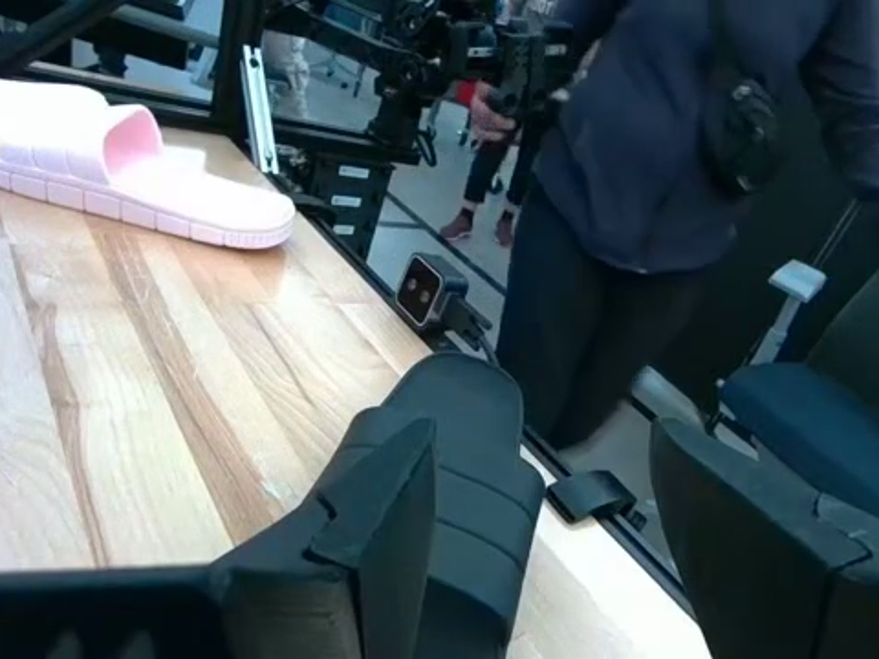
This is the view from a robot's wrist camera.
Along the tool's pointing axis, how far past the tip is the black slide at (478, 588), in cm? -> 7.3
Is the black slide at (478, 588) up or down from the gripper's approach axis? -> down
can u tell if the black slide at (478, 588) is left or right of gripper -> left
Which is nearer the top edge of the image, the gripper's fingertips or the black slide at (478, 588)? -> the gripper's fingertips
